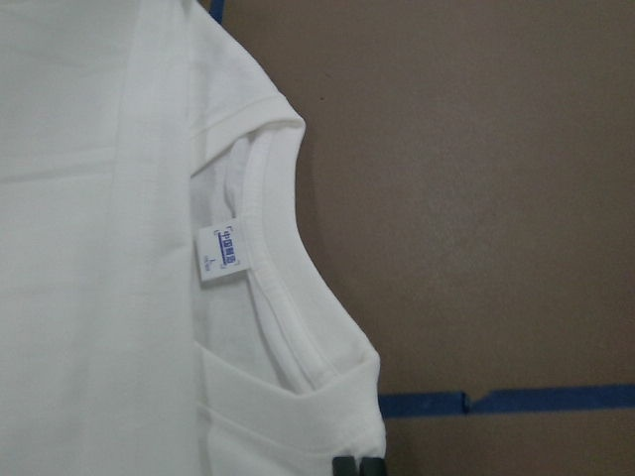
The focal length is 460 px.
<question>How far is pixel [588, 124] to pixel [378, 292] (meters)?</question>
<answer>About 0.168 m</answer>
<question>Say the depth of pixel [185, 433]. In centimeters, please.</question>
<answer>About 19.1 cm</answer>
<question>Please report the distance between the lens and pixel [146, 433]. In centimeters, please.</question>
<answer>About 19.4 cm</answer>
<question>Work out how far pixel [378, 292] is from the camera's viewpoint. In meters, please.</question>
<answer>About 0.226 m</answer>
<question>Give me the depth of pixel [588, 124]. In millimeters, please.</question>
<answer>About 272 mm</answer>
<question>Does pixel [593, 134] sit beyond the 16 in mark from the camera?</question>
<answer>No</answer>
